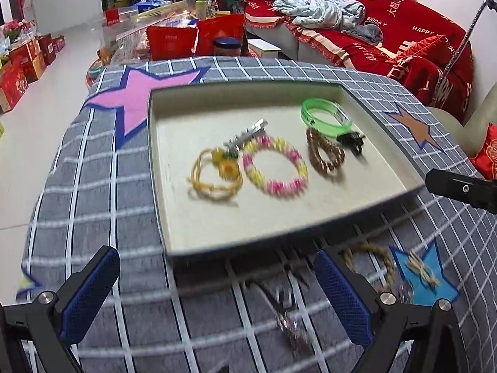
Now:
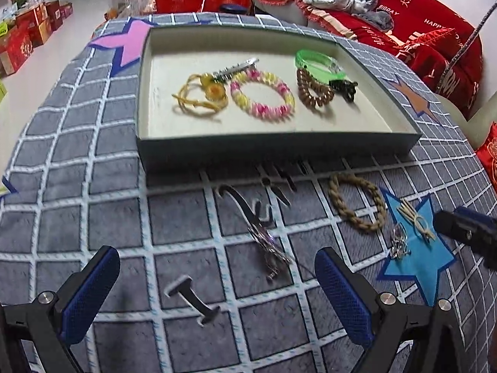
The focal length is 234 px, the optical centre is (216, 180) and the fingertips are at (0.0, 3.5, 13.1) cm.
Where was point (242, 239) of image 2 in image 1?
[269, 324]
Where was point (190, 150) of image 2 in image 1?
[217, 255]
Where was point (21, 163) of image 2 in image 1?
[39, 254]
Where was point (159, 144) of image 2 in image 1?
[188, 256]
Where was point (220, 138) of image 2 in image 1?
[245, 244]
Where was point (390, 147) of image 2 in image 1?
[398, 200]
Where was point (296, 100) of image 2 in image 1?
[308, 166]
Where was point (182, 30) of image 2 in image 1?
[185, 90]
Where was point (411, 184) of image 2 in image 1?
[418, 233]
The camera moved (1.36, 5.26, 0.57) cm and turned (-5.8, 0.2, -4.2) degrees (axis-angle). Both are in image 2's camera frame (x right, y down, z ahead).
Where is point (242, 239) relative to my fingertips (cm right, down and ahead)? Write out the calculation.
Same point in image 1: (269, 324)
Lens distortion: too large to triangulate
Depth by eye ≈ 14.2 cm
Right of the camera = (x - centre x) · depth / focal length = (242 - 216) · 14.2 / 234 = 1.6 cm
Down from the camera = (y - centre y) · depth / focal length = (239 - 180) · 14.2 / 234 = 3.6 cm
From the fingertips = (right, down, depth) - fingertips = (1.6, 3.6, 14.2) - (0.0, 3.5, 13.1) = (1.6, 0.1, 1.1) cm
Would the fingertips close on that exact spot? maybe
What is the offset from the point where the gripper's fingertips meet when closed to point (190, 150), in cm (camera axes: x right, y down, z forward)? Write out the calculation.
Same point in image 1: (217, 255)
Lens distortion: small
Without the rotation = (217, 255) rotated by (5.8, -0.2, 4.2) degrees = (212, 229)
Parallax in y = 229 - 150 = 79 px
Pixels from centre = 229 - 180 = 49 px
Depth = (focal length · move down - pixels from centre · move ahead) / parallax = (234 · 5.26 - 49 · 0.57) / 79 = (1230.84 - 27.93) / 79 = 1202.91 / 79 = 15.2 cm
Right of the camera = (x - centre x) · depth / focal length = (190 - 216) · 15.2 / 234 = -1.7 cm
Down from the camera = (y - centre y) · depth / focal length = (150 - 180) · 15.2 / 234 = -1.9 cm
From the fingertips = (right, down, depth) - fingertips = (-1.7, -1.9, 15.2) - (0.0, 3.5, 13.1) = (-1.7, -5.4, 2.1) cm
Would the fingertips close on that exact spot? no
